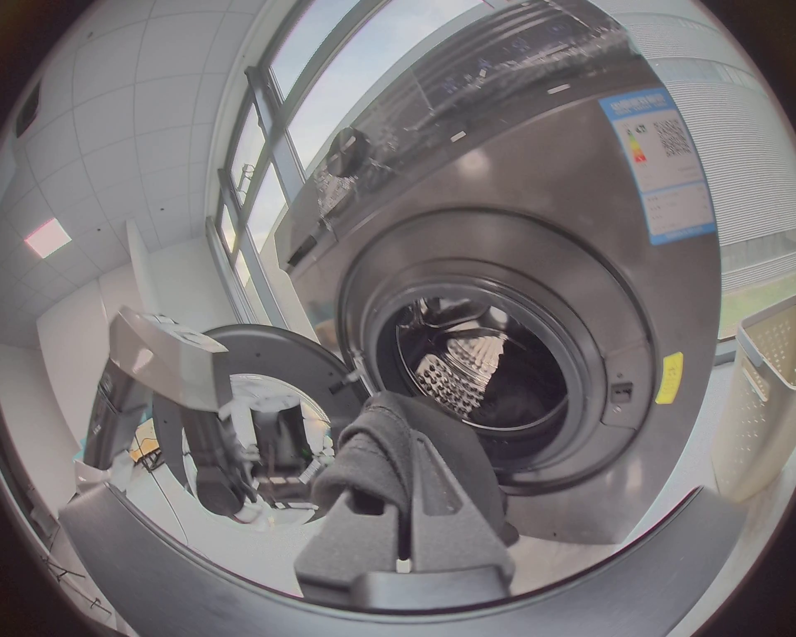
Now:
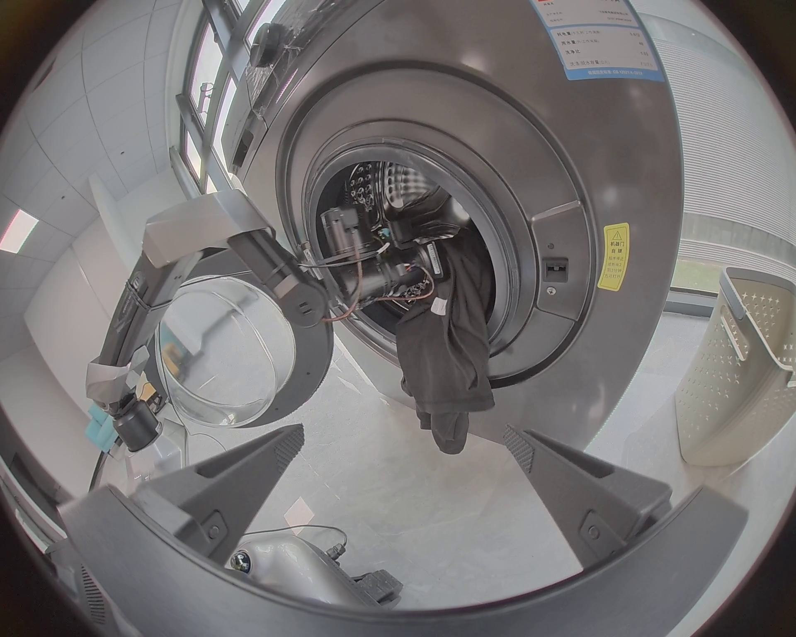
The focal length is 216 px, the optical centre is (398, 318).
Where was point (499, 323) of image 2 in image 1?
[568, 438]
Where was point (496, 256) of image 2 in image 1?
[571, 386]
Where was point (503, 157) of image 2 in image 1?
[587, 305]
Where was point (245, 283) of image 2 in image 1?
[293, 388]
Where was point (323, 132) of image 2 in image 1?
[402, 258]
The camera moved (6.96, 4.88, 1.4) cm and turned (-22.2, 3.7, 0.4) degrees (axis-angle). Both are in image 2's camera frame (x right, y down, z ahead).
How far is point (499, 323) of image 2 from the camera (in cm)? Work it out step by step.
Same point in image 1: (568, 438)
Lens distortion: too large to triangulate
Depth by eye ≈ 22.4 cm
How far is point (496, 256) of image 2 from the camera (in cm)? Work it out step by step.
Same point in image 1: (571, 386)
Lens distortion: too large to triangulate
Depth by eye ≈ 17.8 cm
